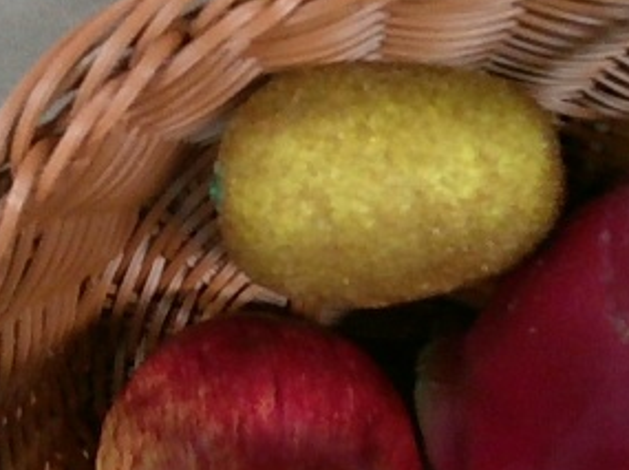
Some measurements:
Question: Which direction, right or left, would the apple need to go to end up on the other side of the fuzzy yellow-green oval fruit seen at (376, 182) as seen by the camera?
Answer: right

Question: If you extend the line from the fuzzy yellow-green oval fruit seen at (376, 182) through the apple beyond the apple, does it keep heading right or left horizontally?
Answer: left

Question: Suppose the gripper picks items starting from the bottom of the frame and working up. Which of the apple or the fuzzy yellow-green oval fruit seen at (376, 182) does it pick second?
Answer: the fuzzy yellow-green oval fruit

